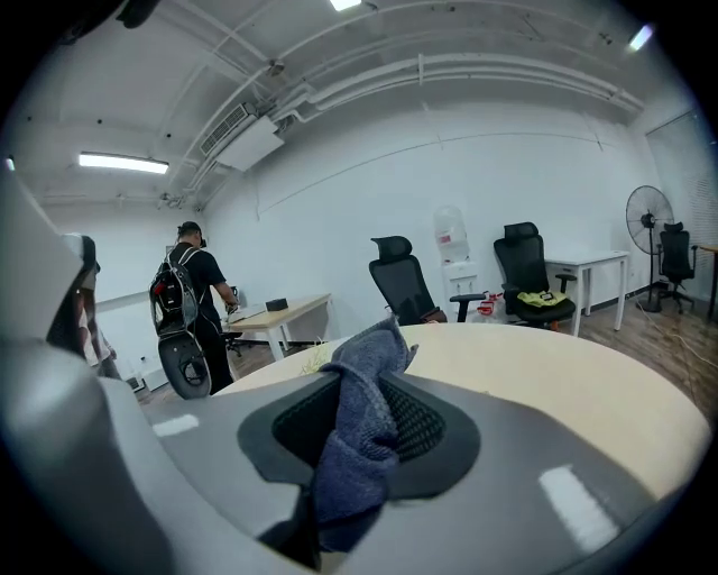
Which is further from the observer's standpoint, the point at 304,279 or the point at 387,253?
the point at 304,279

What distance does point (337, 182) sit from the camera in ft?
5.95

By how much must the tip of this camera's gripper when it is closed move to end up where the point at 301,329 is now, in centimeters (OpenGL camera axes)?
(-82.9, -54.5, -220.3)

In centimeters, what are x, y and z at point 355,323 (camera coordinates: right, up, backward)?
(-5.6, -44.1, -202.8)

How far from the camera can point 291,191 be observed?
2.02 meters

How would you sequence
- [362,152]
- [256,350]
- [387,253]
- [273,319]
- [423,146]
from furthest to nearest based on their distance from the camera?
[256,350]
[362,152]
[423,146]
[273,319]
[387,253]

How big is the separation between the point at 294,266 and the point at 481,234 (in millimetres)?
2242

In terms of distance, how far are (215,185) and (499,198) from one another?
4.32 m

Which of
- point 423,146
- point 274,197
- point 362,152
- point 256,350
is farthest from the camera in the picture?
point 256,350

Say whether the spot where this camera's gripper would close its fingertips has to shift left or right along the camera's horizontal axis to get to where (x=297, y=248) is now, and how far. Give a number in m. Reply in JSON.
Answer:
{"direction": "left", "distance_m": 0.811}

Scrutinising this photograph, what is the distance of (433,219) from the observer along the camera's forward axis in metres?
1.44

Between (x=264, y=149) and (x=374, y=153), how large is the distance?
1.48 meters

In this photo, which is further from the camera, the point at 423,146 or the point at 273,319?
the point at 423,146

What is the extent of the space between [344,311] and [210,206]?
140.18 inches

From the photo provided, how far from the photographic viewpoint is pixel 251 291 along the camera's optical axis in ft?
8.39

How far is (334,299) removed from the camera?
2067 mm

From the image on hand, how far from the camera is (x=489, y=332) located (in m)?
0.41

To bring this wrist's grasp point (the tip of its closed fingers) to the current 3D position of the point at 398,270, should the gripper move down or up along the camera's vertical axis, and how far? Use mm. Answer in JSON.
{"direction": "up", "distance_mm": 168}

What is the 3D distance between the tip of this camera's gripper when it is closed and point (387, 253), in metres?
0.97

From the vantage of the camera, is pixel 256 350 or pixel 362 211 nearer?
pixel 362 211

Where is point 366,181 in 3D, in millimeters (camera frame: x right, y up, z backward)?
(74, 1191, -1709)

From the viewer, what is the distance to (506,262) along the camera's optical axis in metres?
1.27

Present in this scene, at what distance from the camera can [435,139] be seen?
54.02 inches

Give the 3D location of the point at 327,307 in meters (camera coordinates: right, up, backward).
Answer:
(-0.408, -0.242, -2.081)

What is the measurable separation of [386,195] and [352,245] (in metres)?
0.66

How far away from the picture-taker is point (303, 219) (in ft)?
6.67

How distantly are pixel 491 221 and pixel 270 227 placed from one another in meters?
2.75
